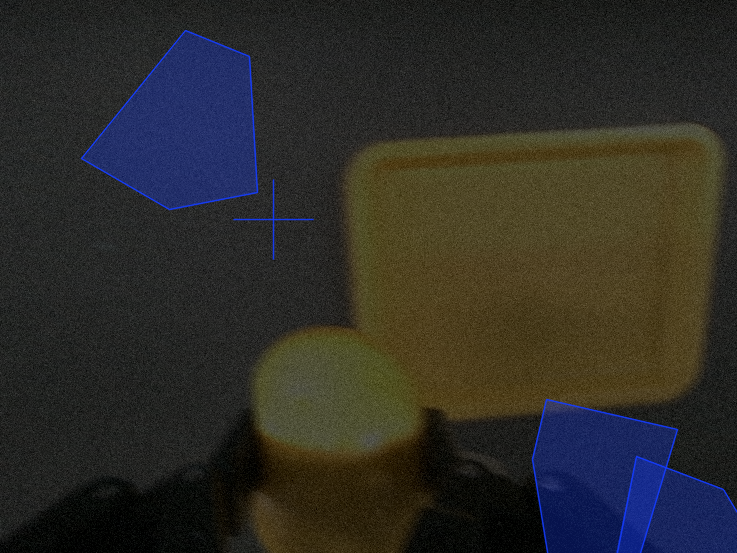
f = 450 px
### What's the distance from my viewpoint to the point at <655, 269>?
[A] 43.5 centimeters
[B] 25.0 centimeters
A

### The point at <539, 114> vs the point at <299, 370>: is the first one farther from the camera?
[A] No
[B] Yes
B

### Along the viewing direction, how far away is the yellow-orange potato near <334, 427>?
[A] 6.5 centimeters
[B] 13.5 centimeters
B

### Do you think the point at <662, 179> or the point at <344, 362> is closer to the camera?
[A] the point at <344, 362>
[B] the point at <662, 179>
A

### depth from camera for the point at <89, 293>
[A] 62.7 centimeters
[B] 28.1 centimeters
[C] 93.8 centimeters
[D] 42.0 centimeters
D

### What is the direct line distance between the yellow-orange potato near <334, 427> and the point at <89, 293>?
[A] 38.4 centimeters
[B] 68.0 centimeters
A

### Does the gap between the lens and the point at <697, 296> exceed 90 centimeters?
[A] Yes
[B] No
B

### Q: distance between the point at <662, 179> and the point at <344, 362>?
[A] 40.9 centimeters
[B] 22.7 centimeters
A

